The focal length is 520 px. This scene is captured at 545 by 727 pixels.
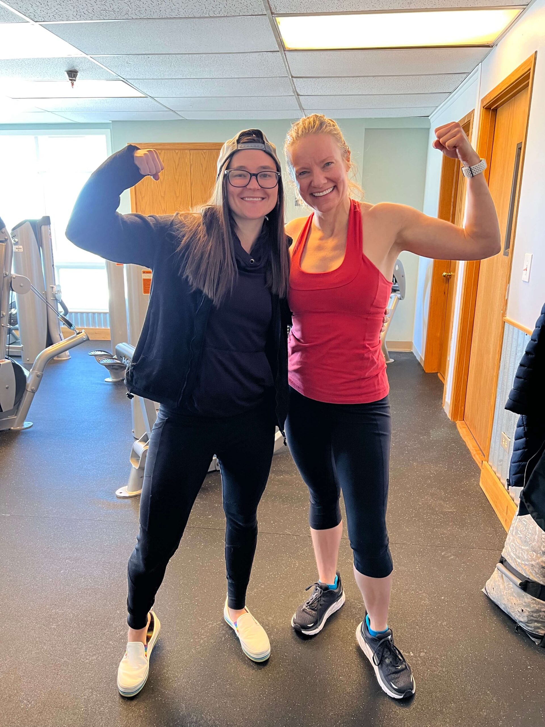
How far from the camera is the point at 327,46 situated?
3012 millimetres

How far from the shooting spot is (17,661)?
159 cm

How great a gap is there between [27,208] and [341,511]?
5640 millimetres

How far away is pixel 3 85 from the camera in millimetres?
4176

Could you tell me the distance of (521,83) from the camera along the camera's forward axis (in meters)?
2.49

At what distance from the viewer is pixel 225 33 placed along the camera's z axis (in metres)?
2.75

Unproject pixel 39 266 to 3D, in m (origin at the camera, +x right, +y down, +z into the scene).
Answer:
(-2.25, -0.94, 5.00)

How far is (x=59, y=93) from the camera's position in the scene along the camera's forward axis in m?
4.36

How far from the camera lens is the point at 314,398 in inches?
55.8

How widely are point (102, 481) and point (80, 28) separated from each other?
2.42m

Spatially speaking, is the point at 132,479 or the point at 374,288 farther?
the point at 132,479

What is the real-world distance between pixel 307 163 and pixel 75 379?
3.93 meters

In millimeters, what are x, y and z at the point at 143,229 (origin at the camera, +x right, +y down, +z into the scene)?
(-304, -317, 1220)

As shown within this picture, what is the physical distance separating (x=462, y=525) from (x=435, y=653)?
2.71 feet

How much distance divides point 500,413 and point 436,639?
122 centimetres

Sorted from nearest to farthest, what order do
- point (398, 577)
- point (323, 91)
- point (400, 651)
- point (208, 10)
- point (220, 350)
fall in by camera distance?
point (220, 350) < point (400, 651) < point (398, 577) < point (208, 10) < point (323, 91)

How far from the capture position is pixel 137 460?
8.77 feet

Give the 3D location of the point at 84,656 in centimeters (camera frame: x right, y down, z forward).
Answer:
(-59, 91, 161)

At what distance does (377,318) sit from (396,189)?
15.2ft

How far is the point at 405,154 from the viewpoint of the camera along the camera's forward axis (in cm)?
544

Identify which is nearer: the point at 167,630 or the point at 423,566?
the point at 167,630

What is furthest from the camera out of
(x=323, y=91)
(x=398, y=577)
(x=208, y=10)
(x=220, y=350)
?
(x=323, y=91)

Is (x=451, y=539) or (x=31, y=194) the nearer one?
(x=451, y=539)
